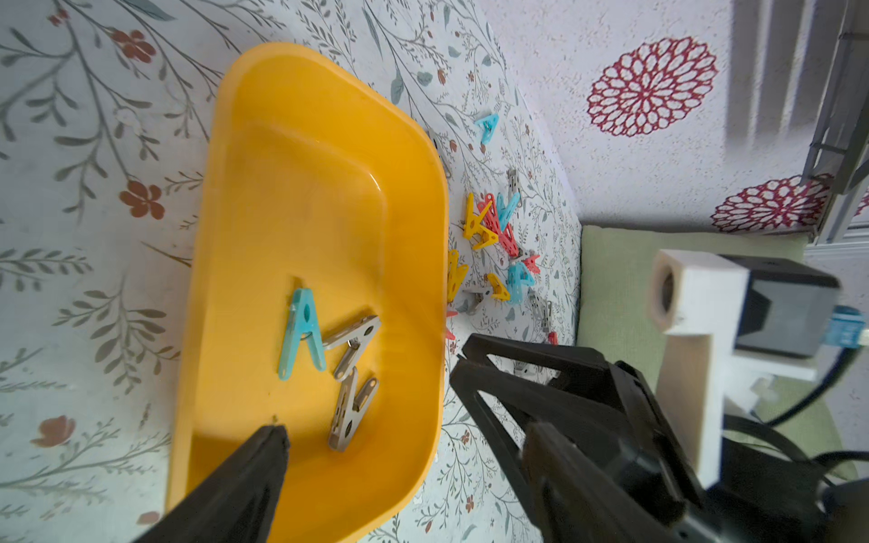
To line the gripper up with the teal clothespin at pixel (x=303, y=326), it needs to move 0.072 meters left.
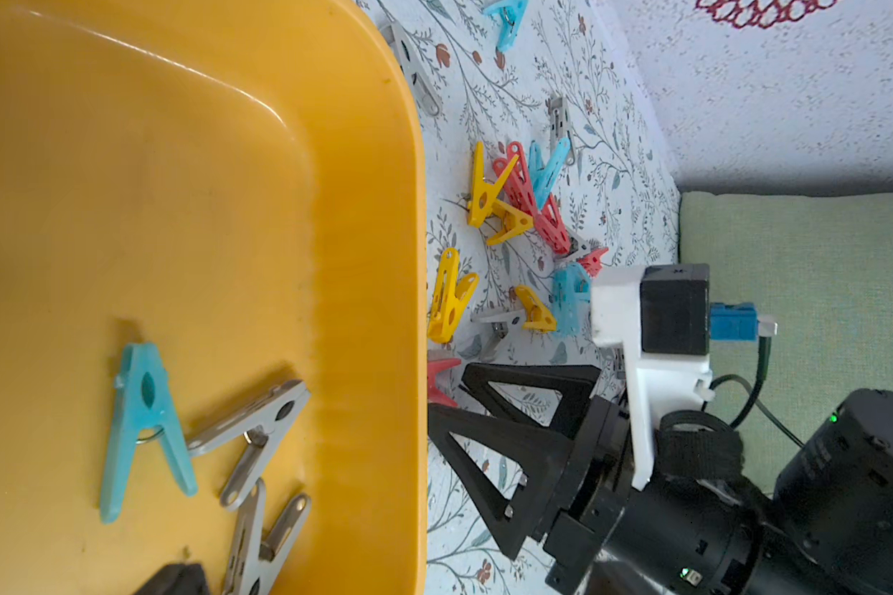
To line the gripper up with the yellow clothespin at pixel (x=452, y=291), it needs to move 0.029 meters right.
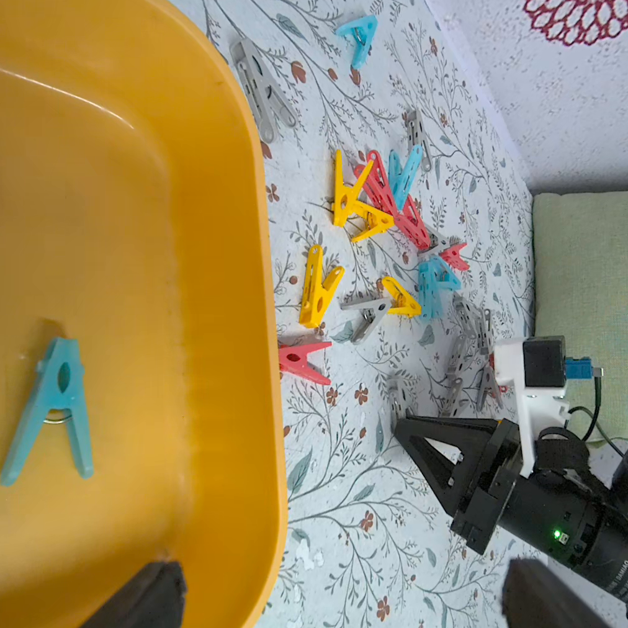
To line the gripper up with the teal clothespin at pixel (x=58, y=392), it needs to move 0.121 meters left.
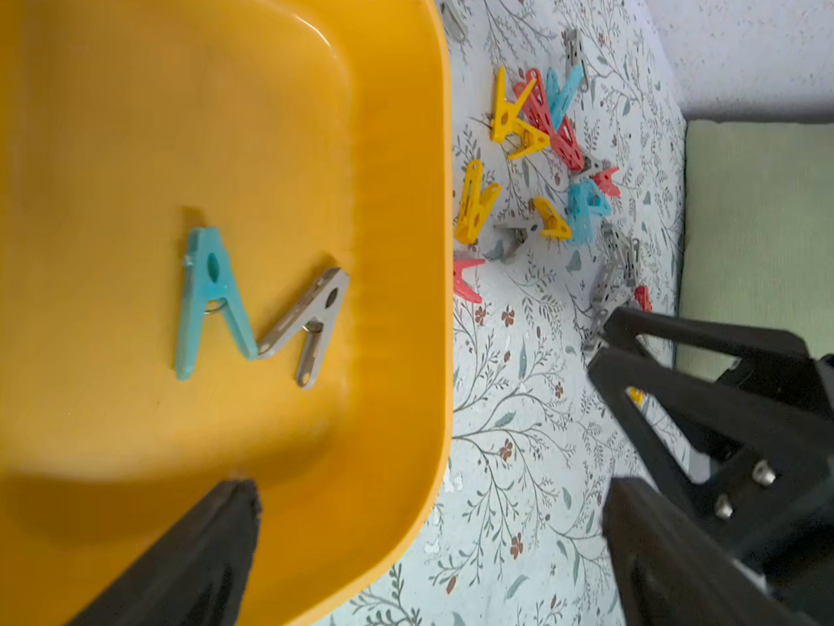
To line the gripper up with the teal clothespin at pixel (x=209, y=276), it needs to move 0.094 meters left.
